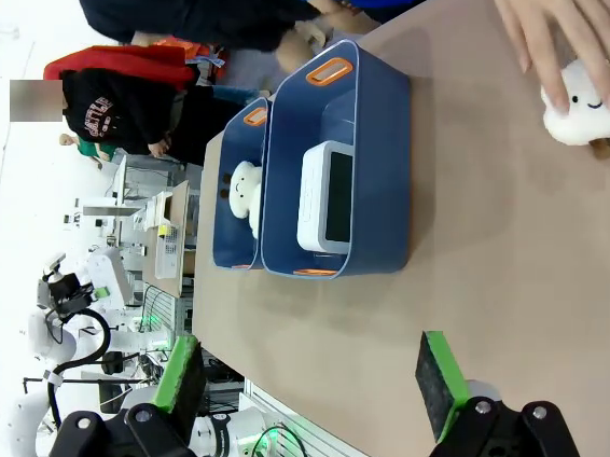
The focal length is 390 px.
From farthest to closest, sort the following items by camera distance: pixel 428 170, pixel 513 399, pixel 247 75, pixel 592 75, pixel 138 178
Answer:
1. pixel 138 178
2. pixel 247 75
3. pixel 428 170
4. pixel 513 399
5. pixel 592 75

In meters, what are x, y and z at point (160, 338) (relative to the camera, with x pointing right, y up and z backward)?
(-0.787, -0.598, -1.969)

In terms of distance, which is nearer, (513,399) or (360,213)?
(513,399)

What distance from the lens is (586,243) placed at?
0.27m

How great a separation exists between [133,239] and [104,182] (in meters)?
0.78

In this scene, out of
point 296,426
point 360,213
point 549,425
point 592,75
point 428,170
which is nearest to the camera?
point 549,425

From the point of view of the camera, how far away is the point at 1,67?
318.1cm

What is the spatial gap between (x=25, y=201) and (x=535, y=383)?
4336 mm

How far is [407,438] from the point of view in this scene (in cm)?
39.7

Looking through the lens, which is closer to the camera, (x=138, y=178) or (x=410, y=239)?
(x=410, y=239)

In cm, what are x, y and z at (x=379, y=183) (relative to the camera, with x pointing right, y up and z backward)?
(7.9, 4.7, -40.4)

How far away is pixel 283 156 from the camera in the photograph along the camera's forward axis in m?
0.57

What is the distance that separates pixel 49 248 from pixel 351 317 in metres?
3.91

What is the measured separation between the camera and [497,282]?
13.32 inches

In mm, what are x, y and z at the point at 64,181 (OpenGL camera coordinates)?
(-2498, 503, -3517)

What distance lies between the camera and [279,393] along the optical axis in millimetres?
645

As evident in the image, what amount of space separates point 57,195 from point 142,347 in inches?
98.36

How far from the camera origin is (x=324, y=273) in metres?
0.44

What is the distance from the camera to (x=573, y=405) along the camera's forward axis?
0.25m

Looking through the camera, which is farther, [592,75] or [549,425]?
[592,75]

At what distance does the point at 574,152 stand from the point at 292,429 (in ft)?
2.86

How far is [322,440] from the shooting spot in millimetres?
781

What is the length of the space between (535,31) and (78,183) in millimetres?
4225
